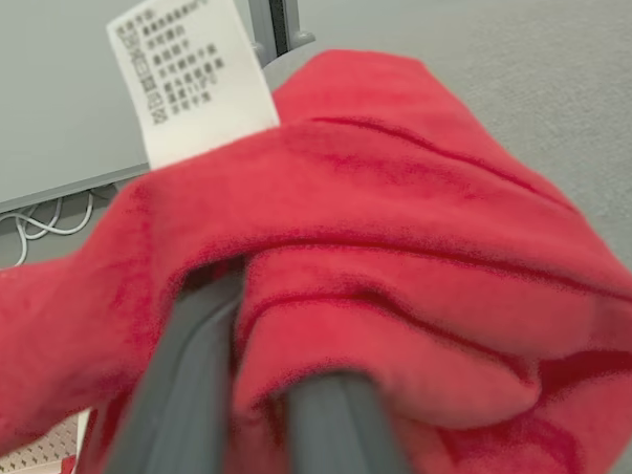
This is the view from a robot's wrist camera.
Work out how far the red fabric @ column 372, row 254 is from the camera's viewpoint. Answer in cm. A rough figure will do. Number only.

8

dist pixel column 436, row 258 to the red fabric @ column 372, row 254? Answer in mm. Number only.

10

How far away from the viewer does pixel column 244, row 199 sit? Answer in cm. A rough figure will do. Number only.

8

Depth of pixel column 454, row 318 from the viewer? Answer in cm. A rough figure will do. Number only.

8

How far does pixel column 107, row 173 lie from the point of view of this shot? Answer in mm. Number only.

839

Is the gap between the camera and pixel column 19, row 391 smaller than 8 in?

Yes

